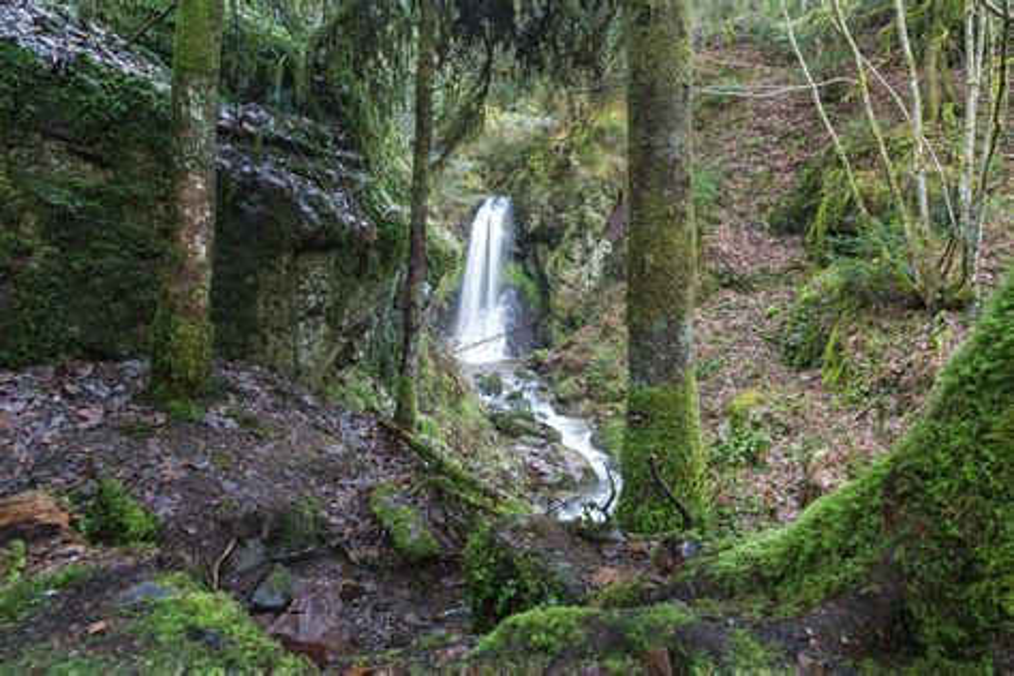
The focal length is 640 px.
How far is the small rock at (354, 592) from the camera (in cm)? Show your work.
Endpoints: (338, 591), (367, 591)
True size ≈ 18.8 cm
Size in the image = 367 − 338 = 29 px
Depth = focal length × true size ÷ size in the image = 640 × 18.8 ÷ 29 = 414.9 cm
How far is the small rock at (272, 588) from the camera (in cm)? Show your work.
Endpoints: (276, 564), (276, 612)
True size ≈ 27.5 cm
Size in the image = 612 − 564 = 48 px
Depth = focal length × true size ÷ size in the image = 640 × 27.5 ÷ 48 = 366.7 cm
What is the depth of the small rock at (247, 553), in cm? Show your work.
Endpoints: (229, 558), (267, 558)
True size ≈ 23.8 cm
Size in the image = 267 − 229 = 38 px
Depth = focal length × true size ÷ size in the image = 640 × 23.8 ÷ 38 = 400.8 cm
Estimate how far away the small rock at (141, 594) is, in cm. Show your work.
Endpoints: (114, 598), (173, 587)
True size ≈ 23.1 cm
Size in the image = √((173 − 114)² + (598 − 587)²) = 60 px
Depth = focal length × true size ÷ size in the image = 640 × 23.1 ÷ 60 = 246.4 cm
